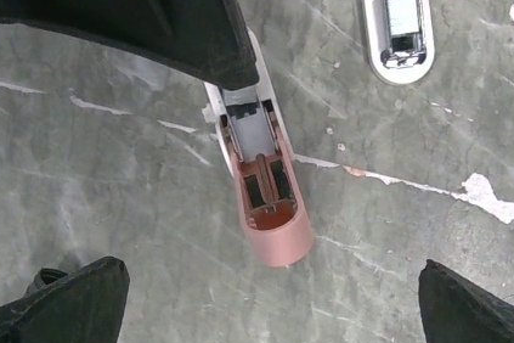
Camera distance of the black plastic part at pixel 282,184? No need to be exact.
Its depth is about 22 cm.
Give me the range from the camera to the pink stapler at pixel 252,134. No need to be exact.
22 cm from the camera.
